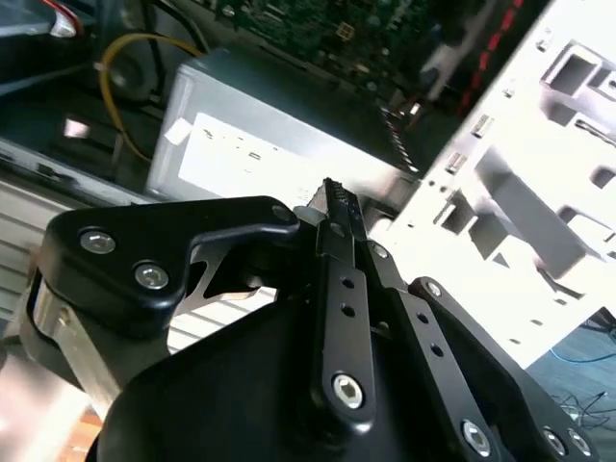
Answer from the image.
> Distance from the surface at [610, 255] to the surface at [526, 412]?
Roughly 45.8 cm
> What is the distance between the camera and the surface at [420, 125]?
Roughly 26.1 cm
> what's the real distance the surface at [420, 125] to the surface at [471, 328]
Roughly 18.7 cm
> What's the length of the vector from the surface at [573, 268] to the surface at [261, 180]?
Roughly 21.9 cm
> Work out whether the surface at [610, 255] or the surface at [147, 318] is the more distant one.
The surface at [610, 255]
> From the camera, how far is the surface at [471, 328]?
Roughly 10.5 cm
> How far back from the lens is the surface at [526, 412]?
Roughly 8.2 cm
